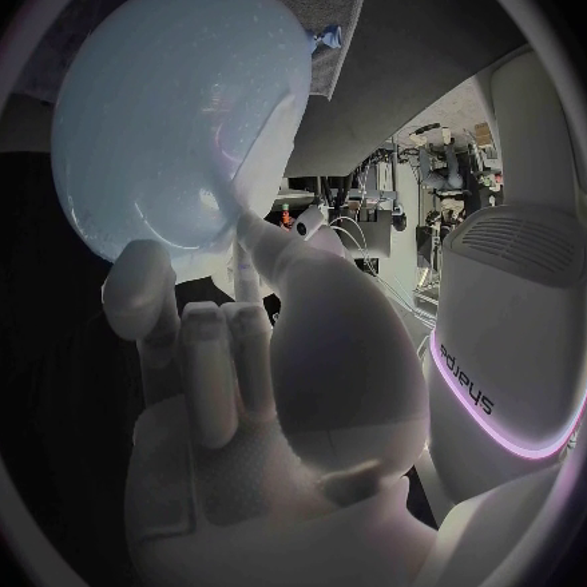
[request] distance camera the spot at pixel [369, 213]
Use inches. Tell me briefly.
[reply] From the viewpoint of this photo, the spot at pixel [369, 213] is 53.0 inches away.
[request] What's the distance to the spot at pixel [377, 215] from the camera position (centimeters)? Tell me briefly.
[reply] The distance between the lens and the spot at pixel [377, 215] is 134.0 centimeters.
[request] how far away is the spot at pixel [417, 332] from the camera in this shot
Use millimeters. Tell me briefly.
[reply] Relative to the camera, the spot at pixel [417, 332] sits at a depth of 455 millimeters.
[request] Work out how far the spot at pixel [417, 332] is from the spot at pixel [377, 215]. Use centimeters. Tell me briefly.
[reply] distance from the spot at pixel [417, 332] to the spot at pixel [377, 215] is roughly 111.8 centimeters
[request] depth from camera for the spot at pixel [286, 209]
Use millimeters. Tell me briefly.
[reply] The spot at pixel [286, 209] appears at a camera distance of 1973 millimeters.
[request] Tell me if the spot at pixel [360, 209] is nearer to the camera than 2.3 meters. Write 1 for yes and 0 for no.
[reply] 1
